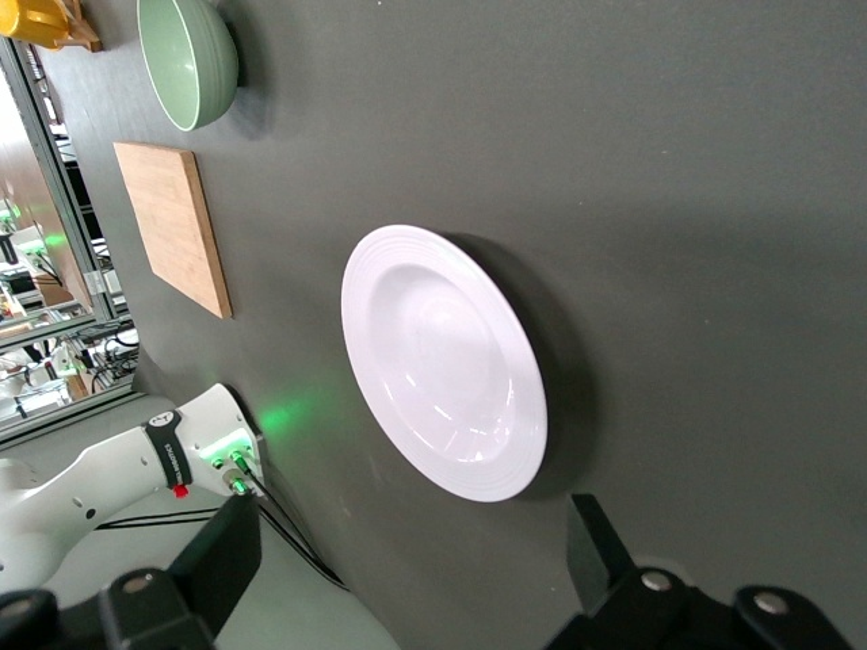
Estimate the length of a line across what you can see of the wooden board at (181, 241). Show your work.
Physical size ≈ 24.1 cm
Opposite edges: (152, 145), (200, 303)
Size in pixels = √((200 - 152)² + (303 - 145)²) = 165 px
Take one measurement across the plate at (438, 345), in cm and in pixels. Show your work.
Physical size ≈ 21.2 cm
Opposite edges: (377, 230), (510, 496)
Size in pixels = √((510 - 377)² + (496 - 230)²) = 297 px
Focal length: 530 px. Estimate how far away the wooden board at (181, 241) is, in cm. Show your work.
Distance = focal length × physical size / size in pixels = 530 × 24.1 / 165 = 77.4 cm
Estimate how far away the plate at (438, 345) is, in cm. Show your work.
Distance = focal length × physical size / size in pixels = 530 × 21.2 / 297 = 37.8 cm
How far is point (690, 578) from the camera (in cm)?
31.8
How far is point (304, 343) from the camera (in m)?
0.62
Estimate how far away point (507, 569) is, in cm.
46.3
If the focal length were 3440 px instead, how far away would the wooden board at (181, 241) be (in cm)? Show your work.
Distance = focal length × physical size / size in pixels = 3440 × 24.1 / 165 = 502.4 cm
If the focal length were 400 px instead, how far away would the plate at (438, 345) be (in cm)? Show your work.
Distance = focal length × physical size / size in pixels = 400 × 21.2 / 297 = 28.6 cm
